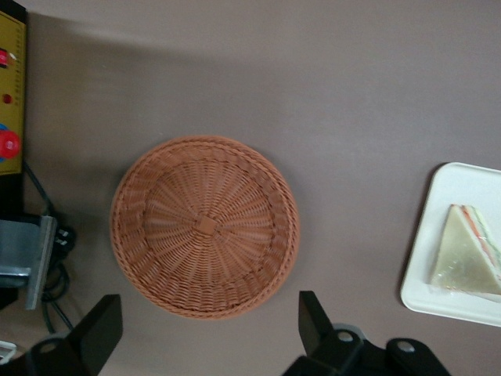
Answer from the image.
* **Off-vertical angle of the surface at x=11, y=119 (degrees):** 5
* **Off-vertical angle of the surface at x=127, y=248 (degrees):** 30
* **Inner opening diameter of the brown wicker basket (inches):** 11
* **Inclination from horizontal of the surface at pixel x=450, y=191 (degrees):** 0
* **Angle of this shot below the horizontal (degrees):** 82
